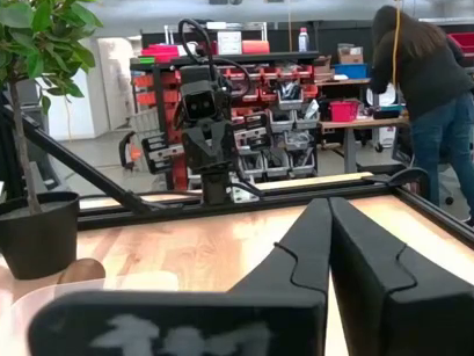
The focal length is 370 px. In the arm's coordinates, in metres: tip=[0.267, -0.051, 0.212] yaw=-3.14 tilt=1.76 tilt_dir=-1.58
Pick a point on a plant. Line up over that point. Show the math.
Plant: pixel (6, 23)
Spot straight below the gripper: below the picture
Error right in the picture: about -0.303 m
Error up in the picture: about 0.297 m
Picture right, in the arm's axes = (cos(yaw), sin(yaw)) = (cos(-3.14), sin(-3.14)) = (-1.000, -0.002)
Picture up, in the arm's axes = (-sin(yaw), cos(yaw)) = (0.002, -1.000)
Move = error right * picture right + error up * picture up = -0.303 * (-1.000, -0.002) + 0.297 * (0.002, -1.000) = (0.304, -0.296) m
Target = tip + move = (0.267, -0.051) + (0.304, -0.296) = (0.571, -0.347) m
Distance to move = sqrt(0.304^2 + (-0.296)^2) = 0.424 m
Lined up to begin with (within 0.02 m)? 0.424 >= 0.02, so no
